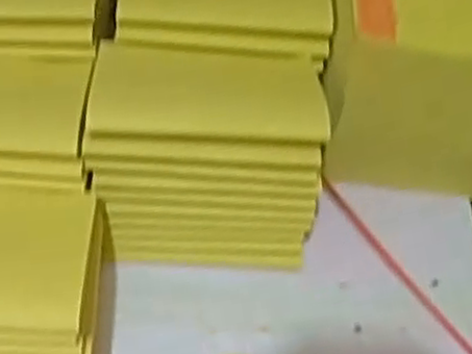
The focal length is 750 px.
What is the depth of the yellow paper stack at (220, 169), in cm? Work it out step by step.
Edges: (82, 140), (328, 140)
Actual size ≈ 17.8 cm
Size in the image = 328 - 82 = 246 px
Distance = focal length × actual size / size in the image = 750 × 17.8 / 246 = 54.3 cm
